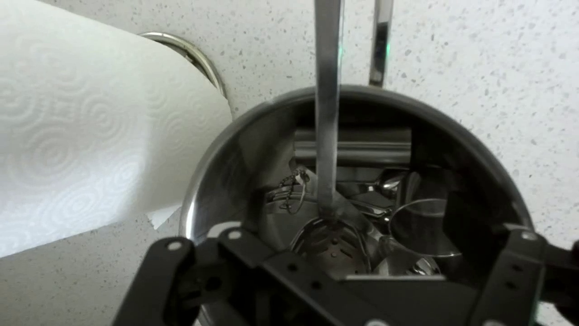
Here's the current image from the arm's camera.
Would you say the silver pot @ 221,190 is behind point 491,219, depth-wise, from the camera's view? Answer yes or no.
Yes.
How much distance separates the camera from point 373,255, in inches? Digits only.
8.8
What distance separates the silver serving spoon @ 327,140 from the camera, in inches? Digits only.
5.8
Looking at this photo, what's the depth of point 209,164, in inches? Digits only.
6.8
Which sits closer to the camera, point 55,57 or point 239,197, in this frame?
point 55,57
Point 389,275: less than 5.5 inches from camera? Answer yes or no.
No.
